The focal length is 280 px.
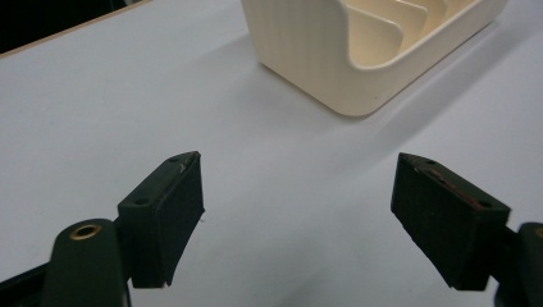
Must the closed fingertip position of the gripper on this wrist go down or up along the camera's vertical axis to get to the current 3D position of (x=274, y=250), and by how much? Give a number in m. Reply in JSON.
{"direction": "down", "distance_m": 0.046}

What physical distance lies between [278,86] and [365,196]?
123 millimetres

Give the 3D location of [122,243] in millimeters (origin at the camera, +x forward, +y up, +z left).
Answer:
(66, -21, 36)

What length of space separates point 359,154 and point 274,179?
0.197 feet

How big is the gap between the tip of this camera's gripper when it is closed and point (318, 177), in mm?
71

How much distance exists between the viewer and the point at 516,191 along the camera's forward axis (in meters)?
0.160

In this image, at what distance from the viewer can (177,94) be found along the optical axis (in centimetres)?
25.1

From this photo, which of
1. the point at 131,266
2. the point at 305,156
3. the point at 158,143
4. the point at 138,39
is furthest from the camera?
the point at 138,39

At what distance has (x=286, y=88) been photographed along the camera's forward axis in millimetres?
239

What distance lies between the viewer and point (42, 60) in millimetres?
316

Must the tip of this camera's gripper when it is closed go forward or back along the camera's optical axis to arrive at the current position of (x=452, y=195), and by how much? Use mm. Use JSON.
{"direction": "back", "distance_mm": 41}

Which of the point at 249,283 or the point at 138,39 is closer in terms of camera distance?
the point at 249,283

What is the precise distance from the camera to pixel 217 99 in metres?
0.241

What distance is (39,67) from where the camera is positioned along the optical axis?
0.308m

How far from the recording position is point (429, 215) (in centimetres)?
8.2

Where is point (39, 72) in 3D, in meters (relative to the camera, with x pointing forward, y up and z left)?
(0.301, 0.089, 0.254)

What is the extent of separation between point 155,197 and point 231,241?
0.326 feet

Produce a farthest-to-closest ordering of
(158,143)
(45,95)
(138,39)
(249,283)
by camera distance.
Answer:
(138,39) > (45,95) > (158,143) > (249,283)

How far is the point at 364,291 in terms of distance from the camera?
0.448 feet

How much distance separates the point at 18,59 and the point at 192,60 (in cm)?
22.1

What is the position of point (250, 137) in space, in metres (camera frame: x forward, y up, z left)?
(0.208, 0.012, 0.016)

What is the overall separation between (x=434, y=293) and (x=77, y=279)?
0.484 ft

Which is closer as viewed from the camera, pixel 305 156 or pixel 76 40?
pixel 305 156

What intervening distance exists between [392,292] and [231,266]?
0.083 m

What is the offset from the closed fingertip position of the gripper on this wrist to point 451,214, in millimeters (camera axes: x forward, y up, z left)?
(-40, -9, -38)

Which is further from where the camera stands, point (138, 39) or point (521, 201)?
point (138, 39)

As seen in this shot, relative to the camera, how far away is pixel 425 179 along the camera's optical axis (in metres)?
0.083
